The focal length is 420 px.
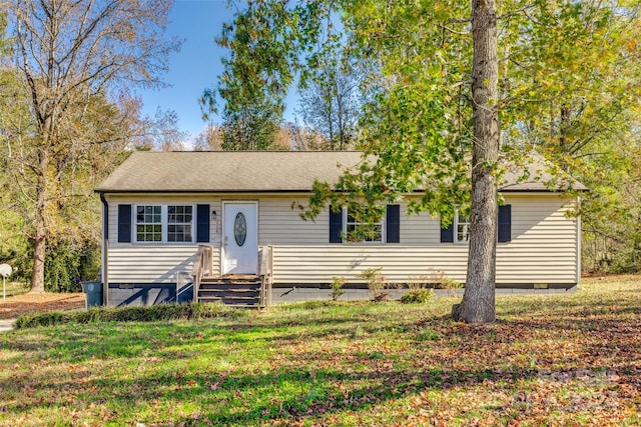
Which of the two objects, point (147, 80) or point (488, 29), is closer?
point (488, 29)

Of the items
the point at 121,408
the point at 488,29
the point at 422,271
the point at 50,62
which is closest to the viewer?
the point at 121,408

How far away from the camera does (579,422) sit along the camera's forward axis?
133 inches

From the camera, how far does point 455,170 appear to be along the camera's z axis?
6.68 m

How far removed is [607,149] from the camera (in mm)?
16047

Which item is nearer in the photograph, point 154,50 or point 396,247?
point 396,247

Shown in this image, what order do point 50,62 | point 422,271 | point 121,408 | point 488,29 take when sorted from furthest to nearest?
point 50,62, point 422,271, point 488,29, point 121,408

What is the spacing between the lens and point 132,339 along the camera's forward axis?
6926 mm

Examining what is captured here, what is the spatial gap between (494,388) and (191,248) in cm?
939

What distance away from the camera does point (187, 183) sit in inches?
466

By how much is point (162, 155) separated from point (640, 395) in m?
13.6

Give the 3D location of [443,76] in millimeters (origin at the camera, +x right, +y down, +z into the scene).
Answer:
(1825, -2041, 6230)

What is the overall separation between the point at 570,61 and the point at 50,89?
56.9 ft

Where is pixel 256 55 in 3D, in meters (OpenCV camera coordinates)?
(-0.91, -2.26, 5.97)

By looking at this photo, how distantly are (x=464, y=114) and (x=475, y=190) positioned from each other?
170 centimetres

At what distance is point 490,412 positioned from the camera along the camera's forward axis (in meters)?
3.60

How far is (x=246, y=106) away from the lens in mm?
6230

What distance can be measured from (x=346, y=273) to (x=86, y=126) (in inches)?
536

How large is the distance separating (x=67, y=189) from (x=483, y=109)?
16779 millimetres

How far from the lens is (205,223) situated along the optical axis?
1182 centimetres

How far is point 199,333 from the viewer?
7199mm

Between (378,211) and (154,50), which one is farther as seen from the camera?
(154,50)

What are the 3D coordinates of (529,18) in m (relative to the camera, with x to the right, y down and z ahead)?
(3.29, -3.07, 6.59)
